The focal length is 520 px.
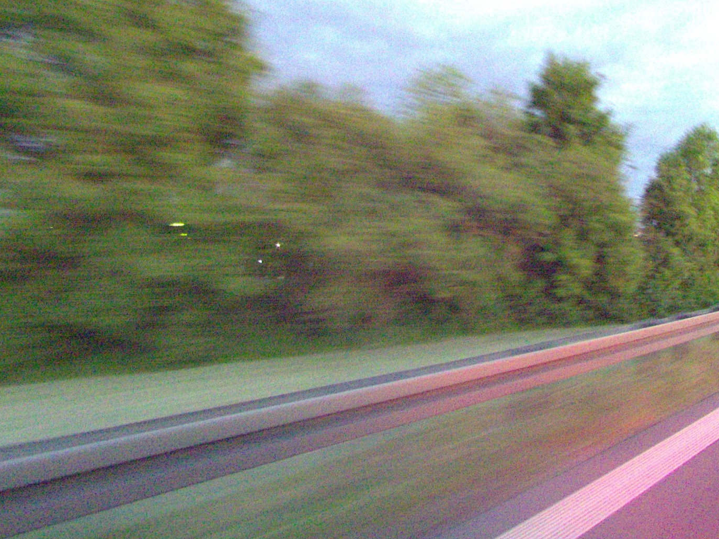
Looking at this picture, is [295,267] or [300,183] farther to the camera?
[295,267]

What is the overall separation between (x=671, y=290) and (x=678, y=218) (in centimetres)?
362

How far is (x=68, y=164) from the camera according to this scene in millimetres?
10889

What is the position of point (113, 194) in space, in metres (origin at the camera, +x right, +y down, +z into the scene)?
(-5.29, -1.58, 11.73)

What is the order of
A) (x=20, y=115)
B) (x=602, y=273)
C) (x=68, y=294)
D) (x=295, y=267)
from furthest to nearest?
(x=602, y=273)
(x=295, y=267)
(x=20, y=115)
(x=68, y=294)

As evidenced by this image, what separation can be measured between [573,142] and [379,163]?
536cm

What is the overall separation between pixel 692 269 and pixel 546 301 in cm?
885

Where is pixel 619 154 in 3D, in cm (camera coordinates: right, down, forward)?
(744, -317, 1418)

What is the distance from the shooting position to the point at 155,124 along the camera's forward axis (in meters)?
11.2

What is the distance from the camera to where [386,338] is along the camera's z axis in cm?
1334

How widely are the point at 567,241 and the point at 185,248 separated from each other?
10.4 meters

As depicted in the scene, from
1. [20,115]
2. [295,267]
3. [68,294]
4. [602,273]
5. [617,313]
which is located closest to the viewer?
[68,294]

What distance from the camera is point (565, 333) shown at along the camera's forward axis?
1359 cm

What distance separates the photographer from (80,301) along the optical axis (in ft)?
34.4

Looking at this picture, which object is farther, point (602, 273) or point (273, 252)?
point (602, 273)

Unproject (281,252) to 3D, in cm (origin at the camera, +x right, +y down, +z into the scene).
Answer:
(-195, -43, 1331)

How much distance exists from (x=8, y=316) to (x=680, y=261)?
68.7ft

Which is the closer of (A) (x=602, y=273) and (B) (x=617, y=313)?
(A) (x=602, y=273)

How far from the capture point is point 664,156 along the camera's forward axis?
77.2 ft

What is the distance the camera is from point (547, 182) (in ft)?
44.7

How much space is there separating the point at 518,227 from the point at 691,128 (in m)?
14.0

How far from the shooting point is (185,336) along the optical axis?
12422 millimetres

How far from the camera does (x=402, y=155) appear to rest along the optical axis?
13360mm
